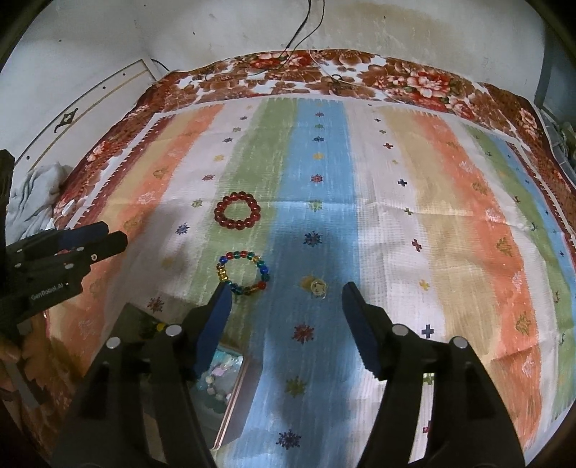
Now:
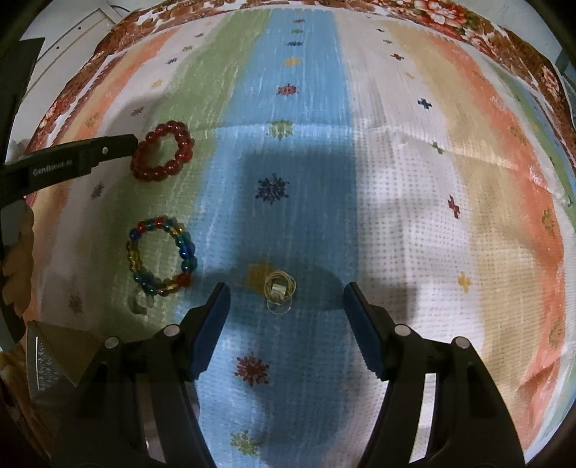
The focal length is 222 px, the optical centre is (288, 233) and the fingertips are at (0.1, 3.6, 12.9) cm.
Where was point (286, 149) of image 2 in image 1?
[319, 217]
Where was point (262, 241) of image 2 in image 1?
[309, 265]
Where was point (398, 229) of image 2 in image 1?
[380, 257]
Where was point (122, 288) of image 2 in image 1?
[211, 292]
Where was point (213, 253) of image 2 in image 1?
[280, 271]
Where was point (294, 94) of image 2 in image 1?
[321, 182]
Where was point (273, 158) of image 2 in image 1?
[311, 222]
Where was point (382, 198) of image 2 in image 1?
[372, 243]
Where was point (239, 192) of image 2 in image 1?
[293, 240]
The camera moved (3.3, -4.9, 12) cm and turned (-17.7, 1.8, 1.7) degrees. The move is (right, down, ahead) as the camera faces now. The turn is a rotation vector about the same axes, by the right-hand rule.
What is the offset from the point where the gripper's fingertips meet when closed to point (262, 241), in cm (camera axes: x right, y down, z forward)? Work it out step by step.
Match in image 1: (309, 265)
Lens distortion: small
Corrected for the turn = (309, 265) rotated by (17.7, -1.8, -1.7) degrees = (302, 195)
Disparity in y = 195 - 241 = -46 px
Pixels from centre = 195 - 233 = -38 px
Depth = (focal length · move down - pixels from centre · move ahead) / disparity = (222 · (-4.9) - (-38) · 12) / (-46) = (-1087.8 - (-456)) / (-46) = -631.8 / (-46) = 13.7 cm
Right of the camera = (x - centre x) · depth / focal length = (262 - 288) · 13.7 / 222 = -1.6 cm
Down from the camera = (y - centre y) · depth / focal length = (241 - 233) · 13.7 / 222 = 0.5 cm
Offset = (right, down, depth) - fingertips = (-1.6, 0.5, 13.7) - (0.1, 3.6, 12.9) = (-1.7, -3.1, 0.8) cm
If I closed now, would that point be between the fingertips? no
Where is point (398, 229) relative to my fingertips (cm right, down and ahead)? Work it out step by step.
Match in image 1: (380, 257)
Lens distortion: too large to triangulate
Depth ≈ 13.3 cm
Right of the camera ≈ 7.3 cm
Down from the camera ≈ -0.2 cm
Offset = (right, down, depth) - fingertips = (7.3, -0.2, 13.3) - (0.1, 3.6, 12.9) = (7.2, -3.8, 0.4) cm
If I closed now, would that point be between the fingertips? no
